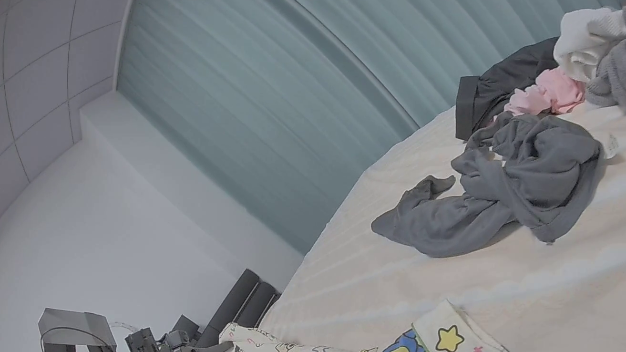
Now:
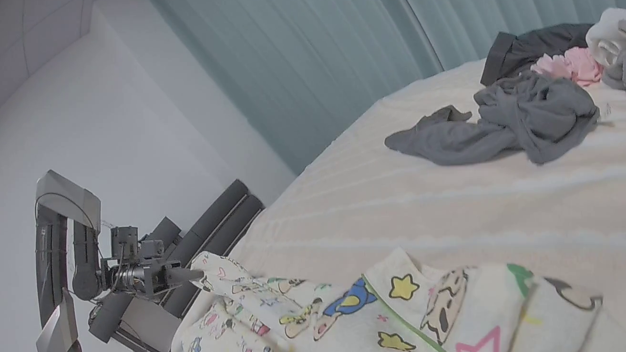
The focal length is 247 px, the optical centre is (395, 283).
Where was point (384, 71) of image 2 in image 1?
[364, 141]
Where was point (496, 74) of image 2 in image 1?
[470, 125]
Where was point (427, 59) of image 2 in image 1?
[401, 121]
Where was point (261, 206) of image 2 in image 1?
[274, 292]
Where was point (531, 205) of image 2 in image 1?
[553, 317]
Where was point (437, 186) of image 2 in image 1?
[432, 290]
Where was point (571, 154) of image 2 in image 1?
[586, 219]
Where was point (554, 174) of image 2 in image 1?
[574, 260]
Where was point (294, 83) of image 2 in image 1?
[283, 169]
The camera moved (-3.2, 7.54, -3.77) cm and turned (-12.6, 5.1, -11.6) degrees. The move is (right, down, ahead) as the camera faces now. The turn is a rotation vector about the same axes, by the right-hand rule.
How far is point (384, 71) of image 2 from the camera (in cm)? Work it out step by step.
In image 1: (364, 141)
Lens distortion: too large to triangulate
Depth by eye ≈ 120.1 cm
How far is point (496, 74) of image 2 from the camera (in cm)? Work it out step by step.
In image 1: (470, 125)
Lens distortion: too large to triangulate
Depth by eye ≈ 40.3 cm
